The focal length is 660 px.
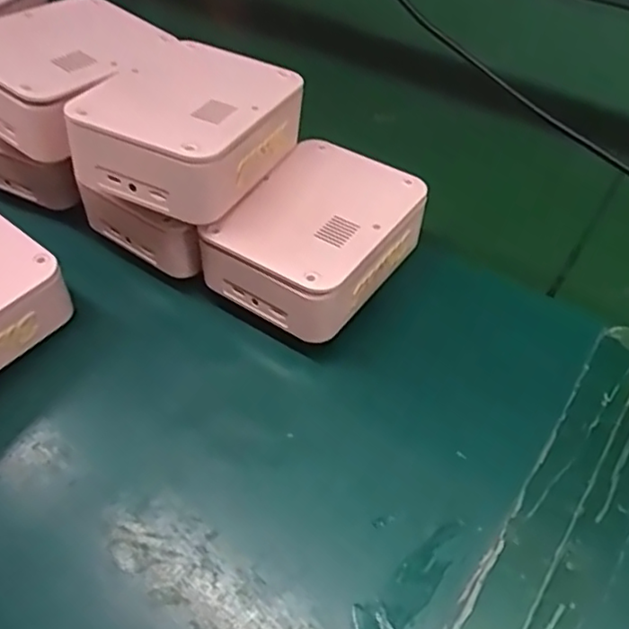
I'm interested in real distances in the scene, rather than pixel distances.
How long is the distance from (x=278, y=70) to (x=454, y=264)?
0.173 meters

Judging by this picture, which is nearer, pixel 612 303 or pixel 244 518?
pixel 244 518

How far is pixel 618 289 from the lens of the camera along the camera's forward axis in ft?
1.456

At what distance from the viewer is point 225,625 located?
322mm

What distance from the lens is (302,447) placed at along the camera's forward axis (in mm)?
373

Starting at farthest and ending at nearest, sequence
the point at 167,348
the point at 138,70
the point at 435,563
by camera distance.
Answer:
1. the point at 167,348
2. the point at 138,70
3. the point at 435,563

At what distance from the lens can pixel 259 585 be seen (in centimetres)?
33.3

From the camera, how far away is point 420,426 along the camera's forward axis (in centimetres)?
37.9

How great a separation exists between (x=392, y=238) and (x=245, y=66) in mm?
152

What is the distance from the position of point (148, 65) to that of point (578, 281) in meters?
0.314

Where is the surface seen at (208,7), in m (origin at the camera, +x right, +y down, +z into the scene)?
(-0.190, -0.546, 1.180)

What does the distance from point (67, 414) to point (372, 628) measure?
8.94 inches

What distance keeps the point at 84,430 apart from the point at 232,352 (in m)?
0.117

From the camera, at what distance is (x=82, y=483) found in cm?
38.2

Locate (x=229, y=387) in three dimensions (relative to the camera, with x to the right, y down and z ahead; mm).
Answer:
(-59, 51, 460)

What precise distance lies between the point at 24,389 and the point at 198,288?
0.406 ft

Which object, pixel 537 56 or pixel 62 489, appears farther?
pixel 537 56

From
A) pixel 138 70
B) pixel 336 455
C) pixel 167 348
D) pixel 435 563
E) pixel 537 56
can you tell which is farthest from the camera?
pixel 537 56

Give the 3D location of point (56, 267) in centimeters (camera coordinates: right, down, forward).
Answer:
(-15.9, -2.9, 40.8)

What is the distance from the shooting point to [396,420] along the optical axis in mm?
381

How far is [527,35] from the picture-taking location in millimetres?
595

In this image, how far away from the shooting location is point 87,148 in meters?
0.369

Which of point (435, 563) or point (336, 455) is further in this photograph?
point (336, 455)
